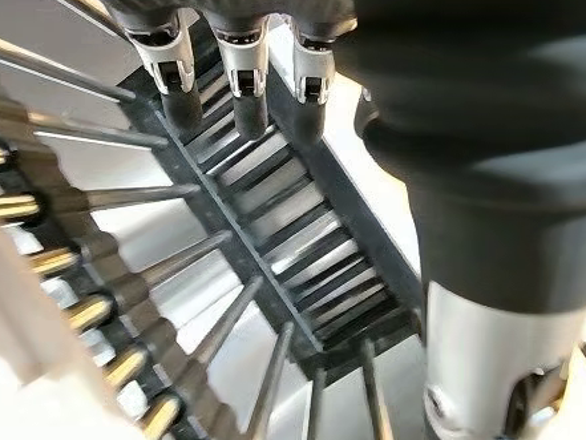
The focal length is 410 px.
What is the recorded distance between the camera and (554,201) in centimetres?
5.8

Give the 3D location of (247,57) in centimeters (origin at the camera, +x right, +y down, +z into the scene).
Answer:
(-1.6, -5.7, 14.6)

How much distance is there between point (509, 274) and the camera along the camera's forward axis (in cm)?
7.1

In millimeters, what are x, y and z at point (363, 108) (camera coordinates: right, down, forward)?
(15, -24, 91)

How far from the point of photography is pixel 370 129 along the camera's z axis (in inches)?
2.71

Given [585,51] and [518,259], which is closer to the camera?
[585,51]

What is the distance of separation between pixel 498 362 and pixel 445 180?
0.046 metres

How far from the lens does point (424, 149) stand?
62 millimetres

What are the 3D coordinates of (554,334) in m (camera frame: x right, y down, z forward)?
(0.048, 0.021, 0.078)

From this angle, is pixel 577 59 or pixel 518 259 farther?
pixel 518 259

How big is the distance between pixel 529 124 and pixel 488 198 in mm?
12

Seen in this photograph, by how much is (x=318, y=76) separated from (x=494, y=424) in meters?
0.116

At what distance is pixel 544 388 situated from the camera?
0.091 m

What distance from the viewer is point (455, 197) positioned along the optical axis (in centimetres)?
6.4

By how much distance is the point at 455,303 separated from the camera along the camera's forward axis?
0.082 metres

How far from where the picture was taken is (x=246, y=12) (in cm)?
8.4

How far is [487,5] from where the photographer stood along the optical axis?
47 mm

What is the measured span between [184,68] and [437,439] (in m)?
0.136
